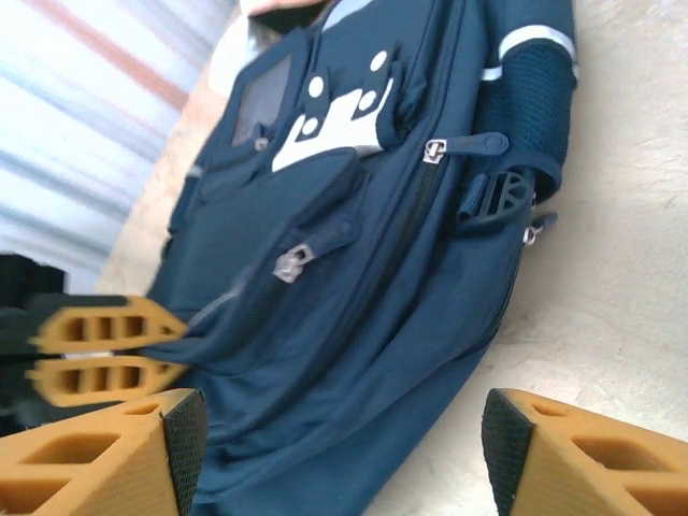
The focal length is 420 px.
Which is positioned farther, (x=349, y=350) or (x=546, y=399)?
(x=349, y=350)

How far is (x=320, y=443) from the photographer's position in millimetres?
176

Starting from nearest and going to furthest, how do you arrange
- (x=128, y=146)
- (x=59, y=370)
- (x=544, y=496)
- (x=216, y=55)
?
(x=544, y=496) < (x=59, y=370) < (x=216, y=55) < (x=128, y=146)

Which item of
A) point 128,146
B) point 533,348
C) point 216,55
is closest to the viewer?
point 533,348

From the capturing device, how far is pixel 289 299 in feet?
0.620

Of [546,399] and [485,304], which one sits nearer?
[546,399]

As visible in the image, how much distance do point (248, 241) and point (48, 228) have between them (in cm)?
55.6

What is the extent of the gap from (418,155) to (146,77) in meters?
0.654

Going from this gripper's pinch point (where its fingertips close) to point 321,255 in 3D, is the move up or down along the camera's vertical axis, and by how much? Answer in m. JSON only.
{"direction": "up", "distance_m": 0.034}

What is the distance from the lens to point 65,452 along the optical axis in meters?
0.071

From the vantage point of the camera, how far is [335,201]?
22.1 cm

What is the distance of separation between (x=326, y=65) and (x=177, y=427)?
32.0 cm

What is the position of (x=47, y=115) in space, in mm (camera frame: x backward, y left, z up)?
(-626, 438, 209)

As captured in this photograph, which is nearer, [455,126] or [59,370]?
[59,370]

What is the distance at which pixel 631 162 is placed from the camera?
227 millimetres

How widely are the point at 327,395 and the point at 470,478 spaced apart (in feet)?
0.329

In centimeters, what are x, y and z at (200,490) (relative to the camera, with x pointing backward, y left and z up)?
(-18.4, 6.2, -10.3)

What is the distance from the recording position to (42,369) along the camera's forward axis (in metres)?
0.176

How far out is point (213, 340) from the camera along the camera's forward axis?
0.184m

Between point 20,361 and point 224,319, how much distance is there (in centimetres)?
8.7

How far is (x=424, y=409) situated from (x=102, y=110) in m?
0.700

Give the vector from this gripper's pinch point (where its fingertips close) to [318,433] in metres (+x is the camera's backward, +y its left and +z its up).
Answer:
(-0.081, 0.010, -0.040)

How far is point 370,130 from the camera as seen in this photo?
24.9cm

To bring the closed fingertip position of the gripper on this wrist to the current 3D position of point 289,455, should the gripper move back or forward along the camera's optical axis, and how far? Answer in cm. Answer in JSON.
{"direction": "forward", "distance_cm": 8.0}

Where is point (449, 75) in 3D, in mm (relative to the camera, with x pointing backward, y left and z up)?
(-248, -64, 106)

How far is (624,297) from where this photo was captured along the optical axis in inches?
8.11

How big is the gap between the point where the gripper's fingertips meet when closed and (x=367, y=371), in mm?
90
